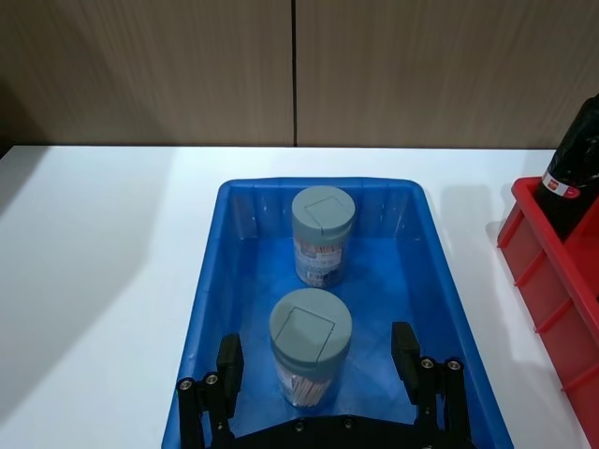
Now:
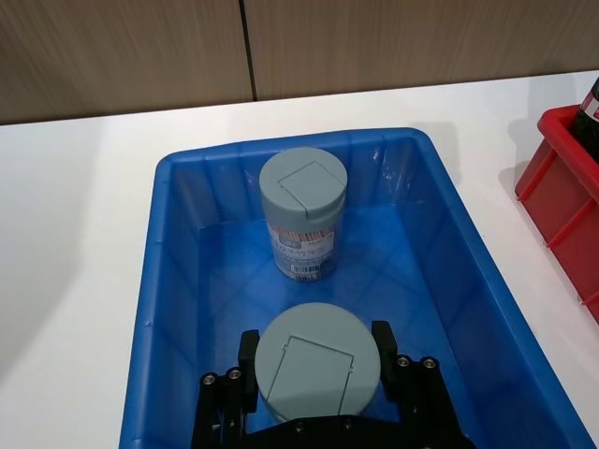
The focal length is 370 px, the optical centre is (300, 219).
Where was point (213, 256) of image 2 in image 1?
[249, 261]
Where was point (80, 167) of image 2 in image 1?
[155, 183]
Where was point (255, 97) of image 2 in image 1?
[295, 144]
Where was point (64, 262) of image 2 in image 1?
[138, 251]
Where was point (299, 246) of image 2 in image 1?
[314, 256]
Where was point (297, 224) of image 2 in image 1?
[314, 238]
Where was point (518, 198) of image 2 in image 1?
[497, 246]
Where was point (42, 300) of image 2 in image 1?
[120, 276]
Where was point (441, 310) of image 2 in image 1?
[418, 321]
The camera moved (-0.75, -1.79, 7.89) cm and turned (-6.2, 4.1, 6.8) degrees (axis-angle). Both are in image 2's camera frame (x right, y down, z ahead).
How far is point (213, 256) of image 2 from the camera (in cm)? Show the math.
In image 1: (249, 261)
Lens distortion: small
With the camera's turn undone = (249, 261) rotated by (6.2, -4.1, -6.8) degrees = (225, 228)
Parallax in y = 228 - 256 = -28 px
Pixels from centre = 228 - 219 = 9 px
Depth = (focal length * move down - pixels from centre * move ahead) / parallax = (370 * (-1.79) - 9 * 7.89) / (-28) = (-662.3 - 71.01) / (-28) = -733.31 / (-28) = 26.2 cm
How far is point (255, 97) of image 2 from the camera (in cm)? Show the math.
In image 1: (295, 144)
Lens distortion: small
With the camera's turn undone = (295, 144) rotated by (6.2, -4.1, -6.8) degrees = (256, 104)
Parallax in y = 104 - 97 = 7 px, too small to triangulate
Depth: about 38.7 cm
